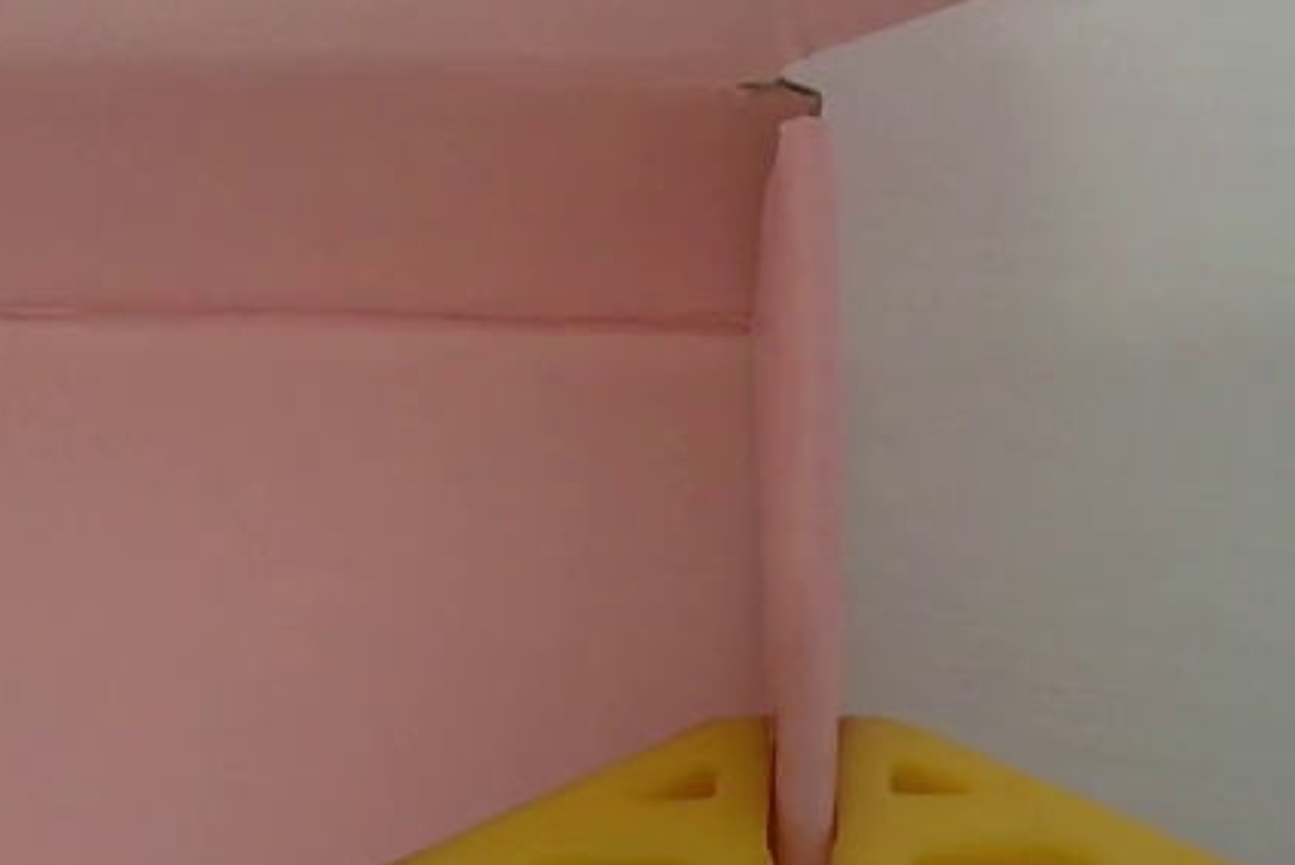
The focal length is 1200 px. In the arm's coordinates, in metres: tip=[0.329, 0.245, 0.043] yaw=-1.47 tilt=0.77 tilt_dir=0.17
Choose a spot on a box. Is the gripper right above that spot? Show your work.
Box: pixel (328, 359)
Going straight down, the gripper lands at: (820, 773)
Offset right in the picture ≈ -0.053 m
Offset up in the picture ≈ 0.043 m
Picture right, in the arm's axes = (cos(yaw), sin(yaw)) = (cos(-1.47), sin(-1.47)) = (0.101, -0.995)
Picture up, in the arm's axes = (-sin(yaw), cos(yaw)) = (0.995, 0.101)
Move = offset right × picture right + offset up × picture up = -0.053 × (0.101, -0.995) + 0.043 × (0.995, 0.101) = (0.037, 0.057) m
New position = tip + move = (0.329, 0.245) + (0.037, 0.057) = (0.366, 0.302) m
Length of the move = √(0.037² + 0.057²) = 0.068 m
Lined up (within 0.02 m)? 0.068 ≥ 0.02, so no
